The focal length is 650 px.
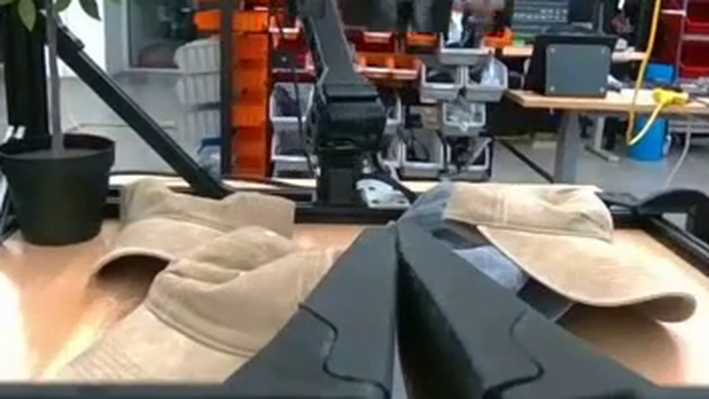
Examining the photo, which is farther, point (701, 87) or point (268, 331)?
point (701, 87)

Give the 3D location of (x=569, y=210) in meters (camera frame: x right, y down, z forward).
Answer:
(0.179, 0.008, 0.553)

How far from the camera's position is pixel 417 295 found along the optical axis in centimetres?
8.4

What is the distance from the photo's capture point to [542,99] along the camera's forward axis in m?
2.261

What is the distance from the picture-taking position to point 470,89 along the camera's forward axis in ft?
7.557

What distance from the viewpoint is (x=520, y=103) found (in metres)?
2.265

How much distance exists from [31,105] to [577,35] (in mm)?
2036

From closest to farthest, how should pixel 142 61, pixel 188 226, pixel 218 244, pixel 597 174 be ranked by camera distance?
pixel 218 244, pixel 188 226, pixel 597 174, pixel 142 61

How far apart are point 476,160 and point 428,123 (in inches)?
9.18

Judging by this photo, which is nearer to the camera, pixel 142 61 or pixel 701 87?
pixel 701 87

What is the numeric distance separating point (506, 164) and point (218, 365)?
341.0cm

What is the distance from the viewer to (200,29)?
2.775 metres

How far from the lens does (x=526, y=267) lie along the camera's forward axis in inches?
19.75

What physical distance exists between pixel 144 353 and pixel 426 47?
6.742 feet

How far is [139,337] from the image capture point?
1.328ft

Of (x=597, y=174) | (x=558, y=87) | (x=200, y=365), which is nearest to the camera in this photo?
(x=200, y=365)

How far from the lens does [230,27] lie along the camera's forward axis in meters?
2.673

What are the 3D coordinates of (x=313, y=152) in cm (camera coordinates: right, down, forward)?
(-5.0, -5.8, 77.7)

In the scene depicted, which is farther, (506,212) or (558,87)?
(558,87)

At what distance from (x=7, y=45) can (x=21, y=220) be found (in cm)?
19.3

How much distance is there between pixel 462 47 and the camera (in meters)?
2.292

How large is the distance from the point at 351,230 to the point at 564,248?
0.985ft

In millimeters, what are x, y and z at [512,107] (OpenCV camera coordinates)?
(572, -336, 2364)
